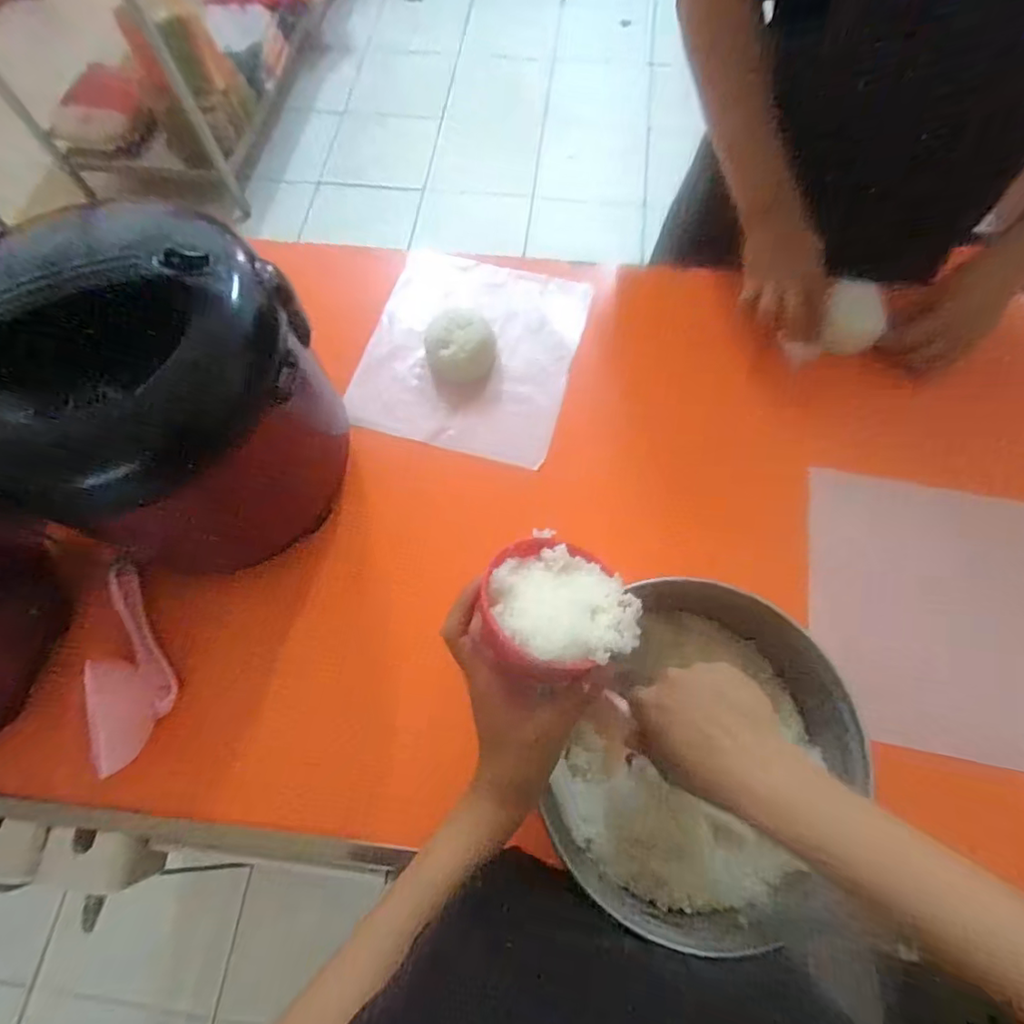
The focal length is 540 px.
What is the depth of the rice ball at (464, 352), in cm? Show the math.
Endpoints: (460, 307), (460, 387)
Actual size ≈ 9.2 cm
Size in the image = 387 − 307 = 80 px
Distance from the camera = focal length × actual size / size in the image = 540 × 9.2 / 80 = 62.1 cm
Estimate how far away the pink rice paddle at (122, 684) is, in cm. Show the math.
Endpoints: (118, 559), (118, 772)
Actual size ≈ 19.7 cm
Size in the image = 772 − 559 = 213 px
Distance from the camera = focal length × actual size / size in the image = 540 × 19.7 / 213 = 49.9 cm
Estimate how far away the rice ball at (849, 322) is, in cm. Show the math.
Endpoints: (850, 279), (850, 355)
Actual size ≈ 8.6 cm
Size in the image = 355 − 279 = 76 px
Distance from the camera = focal length × actual size / size in the image = 540 × 8.6 / 76 = 61.1 cm
